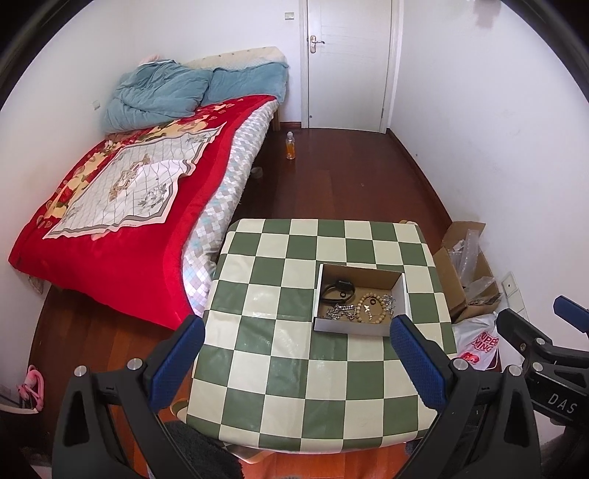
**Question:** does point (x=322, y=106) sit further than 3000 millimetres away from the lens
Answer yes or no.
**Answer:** No

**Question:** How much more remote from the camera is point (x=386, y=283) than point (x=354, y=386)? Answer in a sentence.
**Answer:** Depth difference is 114 millimetres.

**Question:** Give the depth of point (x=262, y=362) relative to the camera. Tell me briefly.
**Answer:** 404 millimetres.

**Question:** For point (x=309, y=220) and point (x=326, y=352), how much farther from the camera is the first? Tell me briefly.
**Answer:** 232 millimetres farther.

